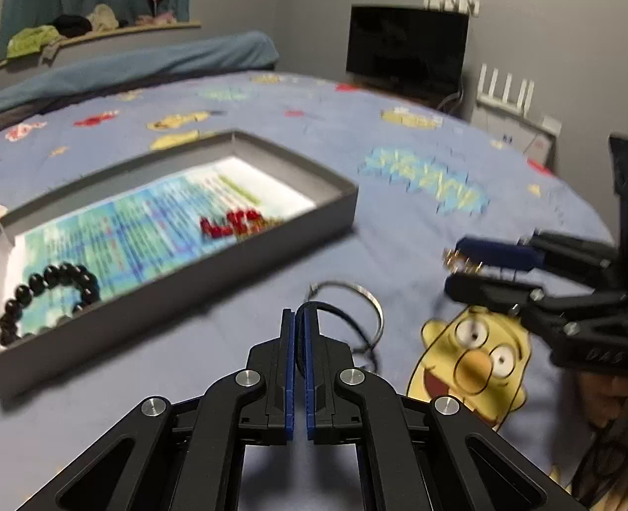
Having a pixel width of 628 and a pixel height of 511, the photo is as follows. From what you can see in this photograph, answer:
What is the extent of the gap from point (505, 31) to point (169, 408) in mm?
1664

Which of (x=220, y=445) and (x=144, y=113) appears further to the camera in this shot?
(x=144, y=113)

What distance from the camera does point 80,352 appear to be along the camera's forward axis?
4.73 inches

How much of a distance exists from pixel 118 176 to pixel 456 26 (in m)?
1.471

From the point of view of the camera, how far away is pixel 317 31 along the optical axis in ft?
5.737

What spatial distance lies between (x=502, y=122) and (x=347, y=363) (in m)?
1.341

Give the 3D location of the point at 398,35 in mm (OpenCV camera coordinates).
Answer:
(445, -1102, 1205)

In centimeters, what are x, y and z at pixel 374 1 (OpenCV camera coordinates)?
(39.0, -152.6, 134.3)

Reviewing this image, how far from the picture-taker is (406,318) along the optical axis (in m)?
0.179

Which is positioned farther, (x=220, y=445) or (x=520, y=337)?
(x=520, y=337)

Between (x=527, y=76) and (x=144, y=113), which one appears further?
(x=527, y=76)

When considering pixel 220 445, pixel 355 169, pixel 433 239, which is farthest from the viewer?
pixel 355 169

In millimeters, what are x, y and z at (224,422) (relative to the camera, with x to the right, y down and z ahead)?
(-20, 39, 61)

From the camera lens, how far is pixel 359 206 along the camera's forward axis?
0.272 metres

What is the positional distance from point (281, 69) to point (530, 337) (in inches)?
100.97

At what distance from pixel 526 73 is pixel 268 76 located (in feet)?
3.738

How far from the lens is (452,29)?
0.999 m

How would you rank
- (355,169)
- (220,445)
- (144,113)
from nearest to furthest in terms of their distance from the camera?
1. (220,445)
2. (355,169)
3. (144,113)

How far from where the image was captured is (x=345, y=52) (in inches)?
65.61

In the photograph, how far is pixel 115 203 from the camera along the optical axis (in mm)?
253

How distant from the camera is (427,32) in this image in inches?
43.12

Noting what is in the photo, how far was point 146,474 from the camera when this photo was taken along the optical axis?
0.043 m

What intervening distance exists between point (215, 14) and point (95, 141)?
6.918ft
